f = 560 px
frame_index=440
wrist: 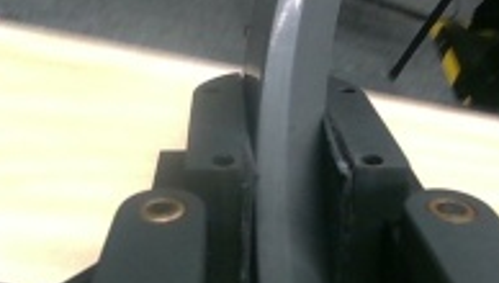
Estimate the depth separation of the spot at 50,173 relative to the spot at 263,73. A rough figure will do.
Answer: roughly 9 inches
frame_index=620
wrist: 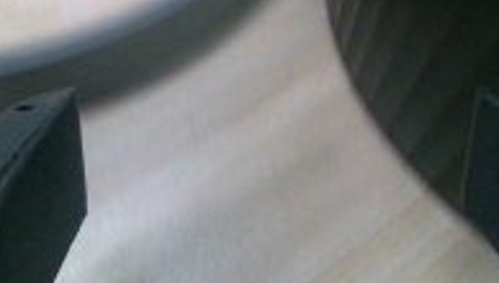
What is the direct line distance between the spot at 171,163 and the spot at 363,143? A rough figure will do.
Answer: roughly 2 inches
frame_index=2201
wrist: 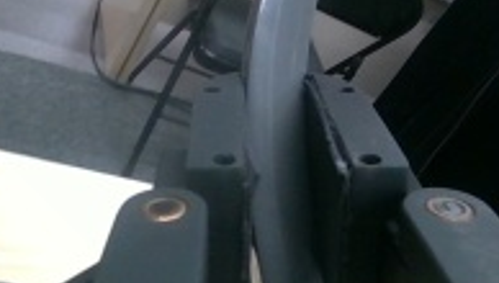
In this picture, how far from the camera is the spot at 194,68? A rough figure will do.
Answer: roughly 71 inches
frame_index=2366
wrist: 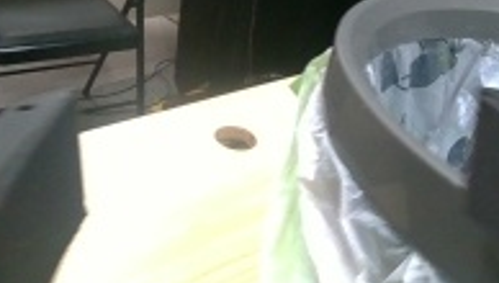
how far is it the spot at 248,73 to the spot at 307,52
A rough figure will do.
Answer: roughly 9 inches
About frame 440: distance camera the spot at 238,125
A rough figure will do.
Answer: roughly 4 inches
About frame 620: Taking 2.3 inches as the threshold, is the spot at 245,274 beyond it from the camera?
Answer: yes
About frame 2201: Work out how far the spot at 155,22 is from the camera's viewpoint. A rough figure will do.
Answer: roughly 63 inches
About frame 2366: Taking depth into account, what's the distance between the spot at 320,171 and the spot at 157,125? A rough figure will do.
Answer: roughly 20 inches
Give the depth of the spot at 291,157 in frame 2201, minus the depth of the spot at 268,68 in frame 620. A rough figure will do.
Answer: -3 inches
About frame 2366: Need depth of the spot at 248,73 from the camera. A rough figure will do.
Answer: roughly 75 inches
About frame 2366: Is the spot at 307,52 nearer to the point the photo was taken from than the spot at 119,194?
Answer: no
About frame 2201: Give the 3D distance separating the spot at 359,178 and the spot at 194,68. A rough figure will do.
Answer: roughly 69 inches
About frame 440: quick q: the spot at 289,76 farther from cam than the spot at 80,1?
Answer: no
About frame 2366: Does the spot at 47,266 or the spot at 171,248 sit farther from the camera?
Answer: the spot at 171,248
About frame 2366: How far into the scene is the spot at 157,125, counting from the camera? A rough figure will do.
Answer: roughly 26 inches
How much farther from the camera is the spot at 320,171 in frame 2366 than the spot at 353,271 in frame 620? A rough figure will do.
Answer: 1 inch
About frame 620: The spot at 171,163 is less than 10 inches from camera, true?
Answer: yes
